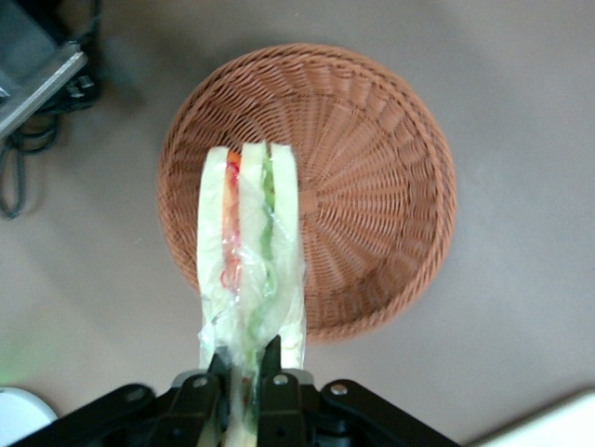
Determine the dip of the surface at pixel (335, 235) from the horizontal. 1°.
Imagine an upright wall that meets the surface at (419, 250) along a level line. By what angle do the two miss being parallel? 28°.
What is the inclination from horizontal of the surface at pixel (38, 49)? 15°.
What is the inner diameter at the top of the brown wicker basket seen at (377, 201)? 26.5 centimeters.
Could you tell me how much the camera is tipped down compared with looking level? 72°.
